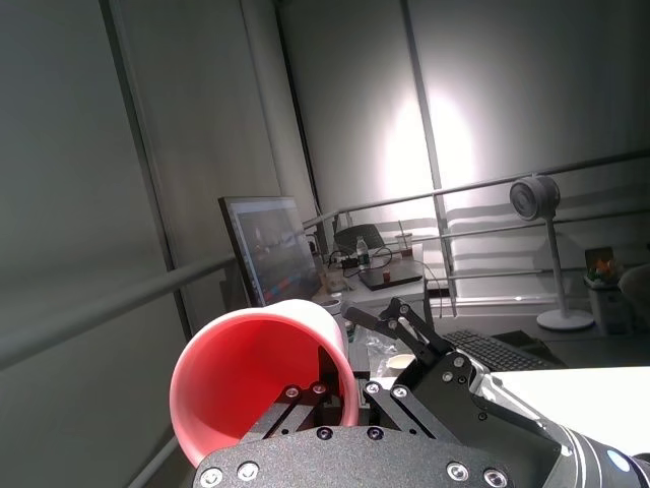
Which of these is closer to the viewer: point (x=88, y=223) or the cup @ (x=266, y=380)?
The cup @ (x=266, y=380)

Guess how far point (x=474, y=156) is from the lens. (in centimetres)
Approximately 286.5 cm

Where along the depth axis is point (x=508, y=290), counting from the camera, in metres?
Approximately 2.954 m

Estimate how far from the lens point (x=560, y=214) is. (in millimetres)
Approximately 2736 mm

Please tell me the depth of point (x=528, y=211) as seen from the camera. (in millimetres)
Approximately 2444 mm

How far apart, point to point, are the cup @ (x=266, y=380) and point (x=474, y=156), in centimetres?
Approximately 297.6 cm

